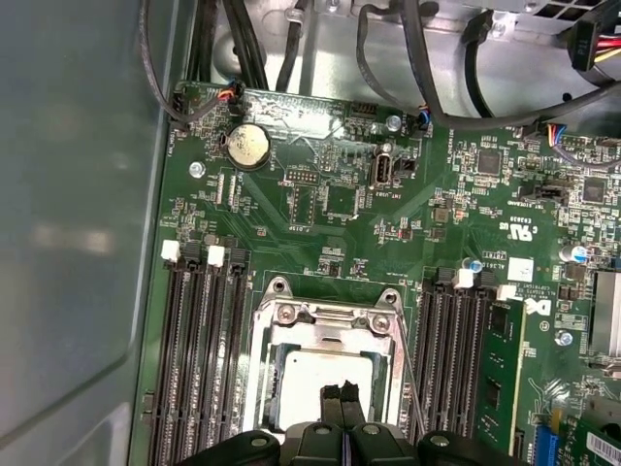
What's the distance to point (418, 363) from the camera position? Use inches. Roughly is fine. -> ~7 inches
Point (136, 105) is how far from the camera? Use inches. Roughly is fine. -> ~6 inches
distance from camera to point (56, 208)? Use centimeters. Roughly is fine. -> ~11 centimeters
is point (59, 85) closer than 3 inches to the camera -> no
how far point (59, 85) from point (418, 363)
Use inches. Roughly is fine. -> ~7 inches
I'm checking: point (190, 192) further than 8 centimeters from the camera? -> yes
